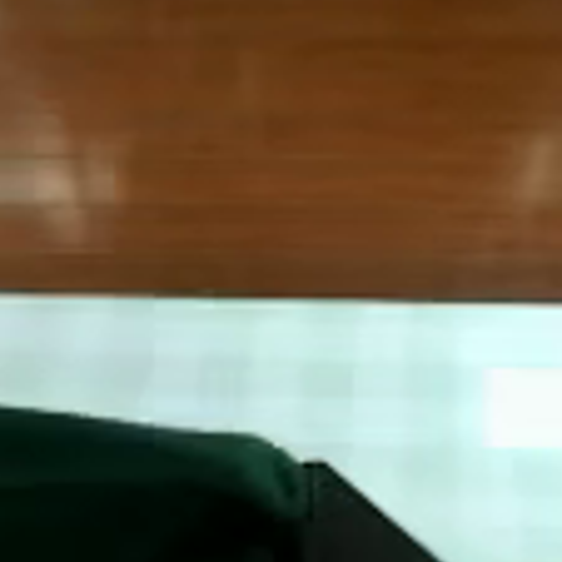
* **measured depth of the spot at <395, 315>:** 88.0 centimetres
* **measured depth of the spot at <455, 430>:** 81.0 centimetres
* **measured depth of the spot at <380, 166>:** 103.6 centimetres
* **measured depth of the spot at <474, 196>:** 100.7 centimetres
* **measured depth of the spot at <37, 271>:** 95.8 centimetres
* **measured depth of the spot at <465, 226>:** 98.2 centimetres
